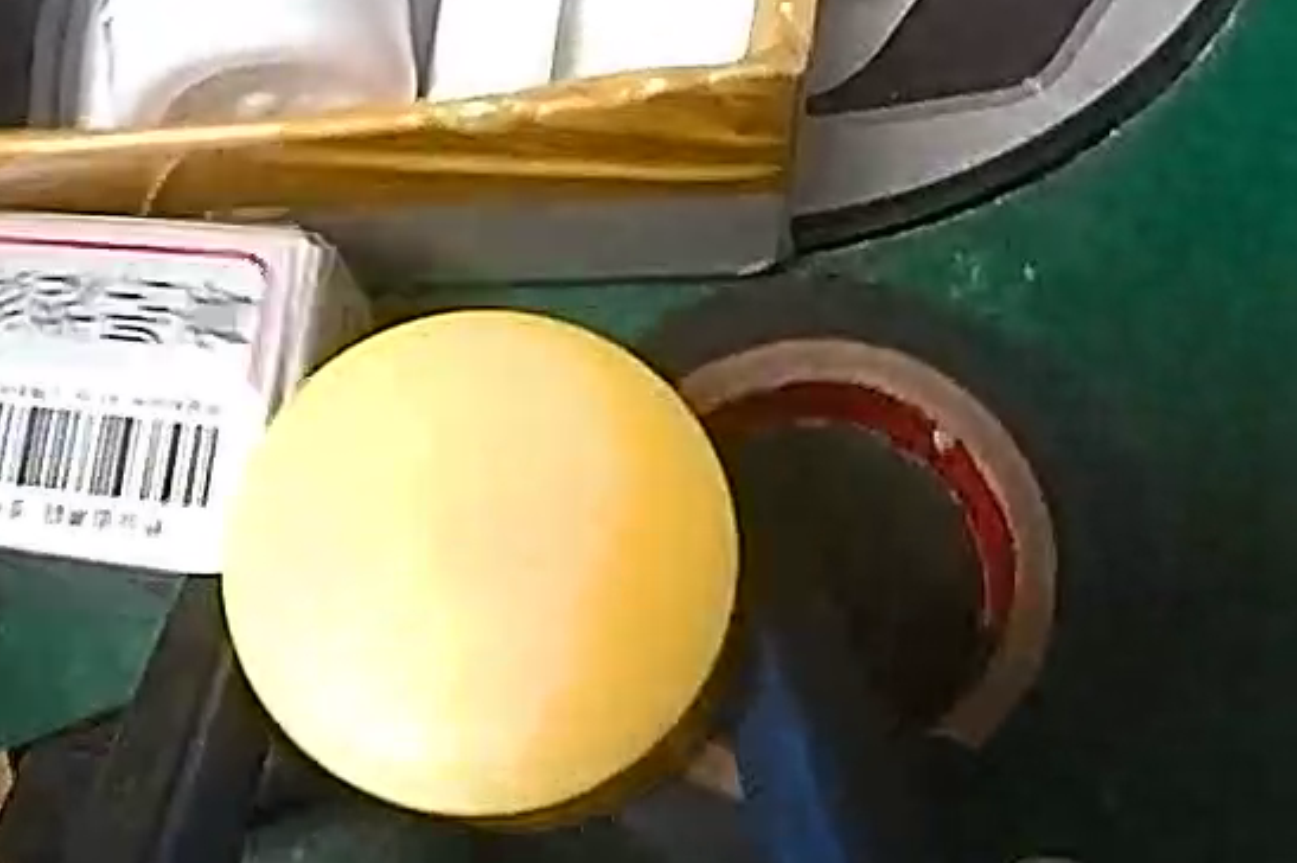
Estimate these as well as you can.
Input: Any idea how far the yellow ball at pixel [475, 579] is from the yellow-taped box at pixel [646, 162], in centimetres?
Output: approx 4.7cm
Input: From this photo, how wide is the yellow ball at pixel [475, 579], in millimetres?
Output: Best guess: 38mm.
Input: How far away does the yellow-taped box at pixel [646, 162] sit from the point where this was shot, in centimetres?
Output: Maybe 13.4cm.
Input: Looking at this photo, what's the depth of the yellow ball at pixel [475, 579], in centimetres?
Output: 10.4cm, roughly.
